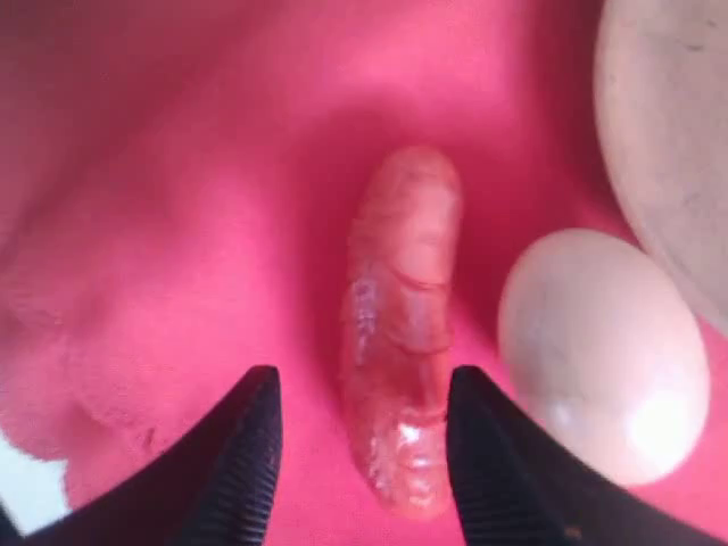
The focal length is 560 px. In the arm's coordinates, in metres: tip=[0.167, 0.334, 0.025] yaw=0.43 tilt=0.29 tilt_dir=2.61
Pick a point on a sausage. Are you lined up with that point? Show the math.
Sausage: pixel (399, 284)
Where the gripper would land: (379, 380)
Error right in the picture: about 0.004 m
Error up in the picture: about 0.023 m
Picture right, in the arm's axes = (cos(yaw), sin(yaw)) = (cos(0.43), sin(0.43)) = (0.909, 0.417)
Picture up, in the arm's axes = (-sin(yaw), cos(yaw)) = (-0.417, 0.909)
Move = error right * picture right + error up * picture up = 0.004 * (0.909, 0.417) + 0.023 * (-0.417, 0.909) = (-0.006, 0.023) m
New position = tip + move = (0.167, 0.334) + (-0.006, 0.023) = (0.161, 0.357) m
Distance to move = sqrt((-0.006)^2 + 0.023^2) = 0.024 m
Lined up (within 0.02 m)? 0.024 >= 0.02, so no
